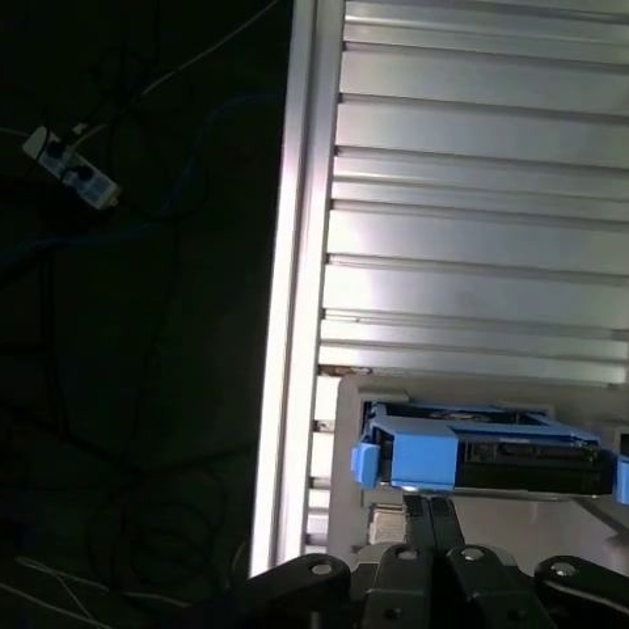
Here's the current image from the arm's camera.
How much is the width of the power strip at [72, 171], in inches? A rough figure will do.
Roughly 3in.

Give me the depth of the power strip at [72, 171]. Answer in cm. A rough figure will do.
Roughly 115cm from the viewpoint.

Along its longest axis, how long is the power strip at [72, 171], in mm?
My estimate is 240mm.

